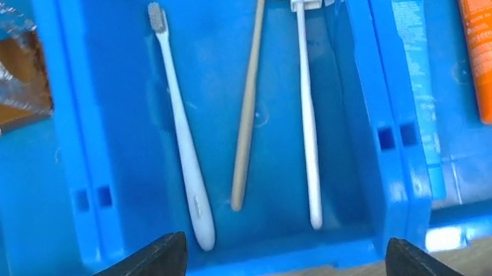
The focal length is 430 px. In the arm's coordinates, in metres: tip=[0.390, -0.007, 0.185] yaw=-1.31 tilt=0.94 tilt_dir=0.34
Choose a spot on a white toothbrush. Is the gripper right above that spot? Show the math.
White toothbrush: at (194, 182)
Spot straight below the gripper: (310, 233)
Error right in the image ≈ -0.085 m
Error up in the image ≈ 0.035 m
Image right, in the arm's axes = (cos(yaw), sin(yaw)) = (cos(-1.31), sin(-1.31)) = (0.258, -0.966)
Image up, in the arm's axes = (-sin(yaw), cos(yaw)) = (0.966, 0.258)
Move = error right × image right + error up × image up = -0.085 × (0.258, -0.966) + 0.035 × (0.966, 0.258) = (0.012, 0.091) m
New position = tip + move = (0.390, -0.007) + (0.012, 0.091) = (0.402, 0.084) m
Length of the move = √(0.012² + 0.091²) = 0.092 m
Lined up (within 0.02 m)? 0.092 ≥ 0.02, so no
